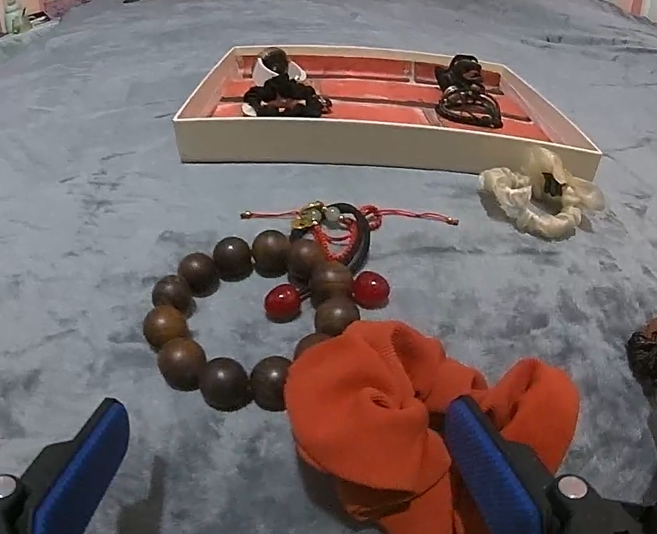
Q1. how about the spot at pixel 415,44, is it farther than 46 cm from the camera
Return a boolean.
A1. true

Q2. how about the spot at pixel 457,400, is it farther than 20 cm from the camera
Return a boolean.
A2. false

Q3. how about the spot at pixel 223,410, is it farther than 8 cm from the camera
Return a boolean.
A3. true

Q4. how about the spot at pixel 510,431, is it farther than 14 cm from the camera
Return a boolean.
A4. false

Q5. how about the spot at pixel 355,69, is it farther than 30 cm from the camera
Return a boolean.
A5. true

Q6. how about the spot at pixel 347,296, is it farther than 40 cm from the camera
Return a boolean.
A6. false

